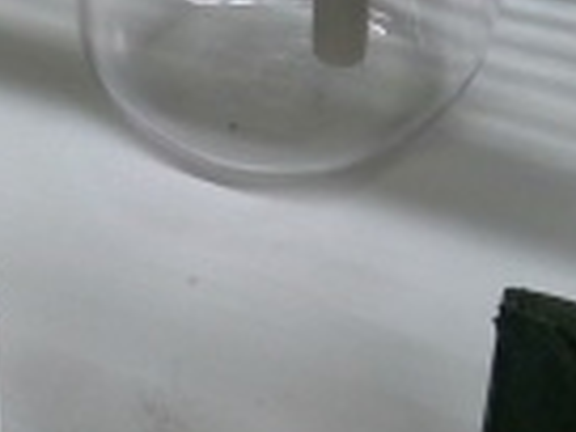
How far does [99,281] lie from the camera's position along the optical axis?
0.489ft

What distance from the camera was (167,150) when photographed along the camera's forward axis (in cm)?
16.8

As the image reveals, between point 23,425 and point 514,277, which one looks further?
point 514,277

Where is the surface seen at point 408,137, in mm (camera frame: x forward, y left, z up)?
(167, -20, 13)

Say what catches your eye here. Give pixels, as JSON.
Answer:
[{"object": "clear glass beaker", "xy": [285, 10]}]

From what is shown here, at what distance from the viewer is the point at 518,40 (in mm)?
191

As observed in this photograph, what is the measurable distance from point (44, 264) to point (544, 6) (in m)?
0.114

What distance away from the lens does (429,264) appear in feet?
0.504

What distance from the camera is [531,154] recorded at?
17.1cm

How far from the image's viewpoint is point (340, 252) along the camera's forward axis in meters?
0.155

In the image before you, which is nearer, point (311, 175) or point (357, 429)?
point (357, 429)

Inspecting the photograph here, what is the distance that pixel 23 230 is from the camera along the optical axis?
15.5 centimetres

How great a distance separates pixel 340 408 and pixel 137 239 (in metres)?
0.045

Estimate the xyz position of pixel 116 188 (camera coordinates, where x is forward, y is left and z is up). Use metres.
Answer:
(0.162, 0.031, 0.005)

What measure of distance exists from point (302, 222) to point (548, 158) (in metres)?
0.045

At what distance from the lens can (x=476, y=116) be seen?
17.6 centimetres

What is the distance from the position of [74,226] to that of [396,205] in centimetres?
5.5
